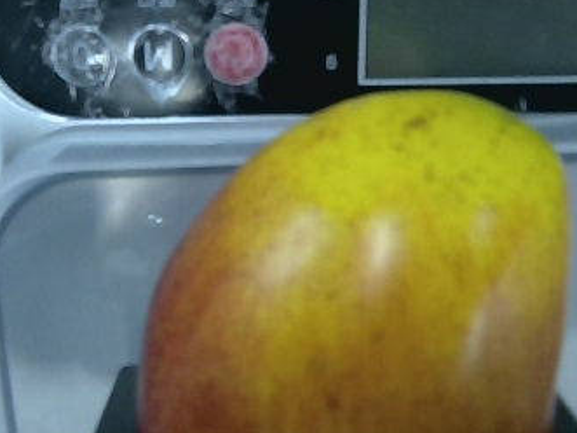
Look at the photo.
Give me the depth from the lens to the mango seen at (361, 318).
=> roughly 4.5 inches
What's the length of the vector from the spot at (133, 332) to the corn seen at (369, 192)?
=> not found
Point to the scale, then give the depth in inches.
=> (46, 287), 6.8 inches
